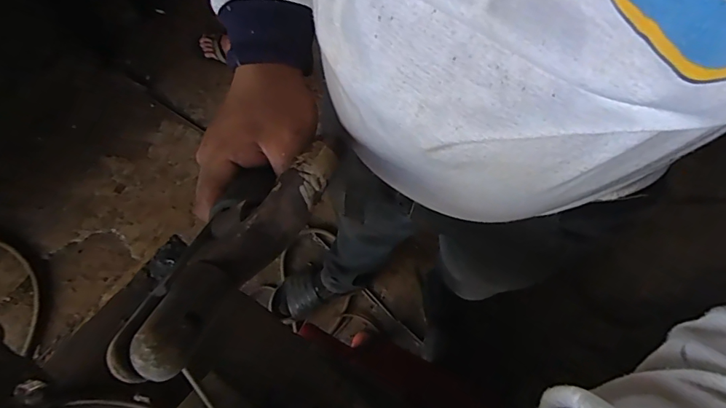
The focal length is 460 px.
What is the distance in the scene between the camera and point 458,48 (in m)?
0.216

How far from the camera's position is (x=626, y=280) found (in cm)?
118.7

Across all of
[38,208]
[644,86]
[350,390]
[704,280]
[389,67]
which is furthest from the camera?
[38,208]

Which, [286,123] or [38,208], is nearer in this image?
[286,123]

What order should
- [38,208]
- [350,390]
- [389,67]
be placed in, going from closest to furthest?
[389,67]
[350,390]
[38,208]

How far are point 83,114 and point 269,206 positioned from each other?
1.485m

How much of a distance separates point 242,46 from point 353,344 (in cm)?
93.3

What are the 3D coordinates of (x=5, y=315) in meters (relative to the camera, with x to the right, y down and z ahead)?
(-0.868, 0.272, 1.163)

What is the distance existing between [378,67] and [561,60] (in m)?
0.093

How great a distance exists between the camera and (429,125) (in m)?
0.236

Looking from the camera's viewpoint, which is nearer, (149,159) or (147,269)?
(147,269)

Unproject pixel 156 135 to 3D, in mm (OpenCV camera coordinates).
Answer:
(-603, -200, 1386)

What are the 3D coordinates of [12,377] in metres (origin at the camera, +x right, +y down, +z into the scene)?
(-0.195, 0.096, 0.266)

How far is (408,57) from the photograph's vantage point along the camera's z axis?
9.03 inches

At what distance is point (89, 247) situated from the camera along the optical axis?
125.5 cm

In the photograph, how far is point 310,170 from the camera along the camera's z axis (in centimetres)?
27.8

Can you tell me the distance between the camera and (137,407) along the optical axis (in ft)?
0.933

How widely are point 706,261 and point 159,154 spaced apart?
4.960 feet

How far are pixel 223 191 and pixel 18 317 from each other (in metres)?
1.167

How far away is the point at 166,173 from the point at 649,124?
1.324m

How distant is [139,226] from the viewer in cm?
128.5

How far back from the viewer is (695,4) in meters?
0.138

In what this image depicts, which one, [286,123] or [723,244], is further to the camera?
[723,244]
